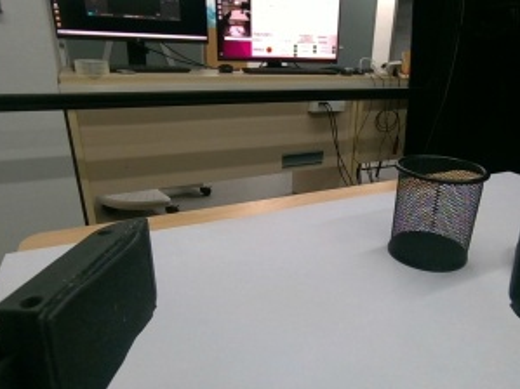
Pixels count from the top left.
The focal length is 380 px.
narrower than 10 cm, the cup?

yes

the depth at the cup? Answer in cm. A rough figure will do. Digits only.

35

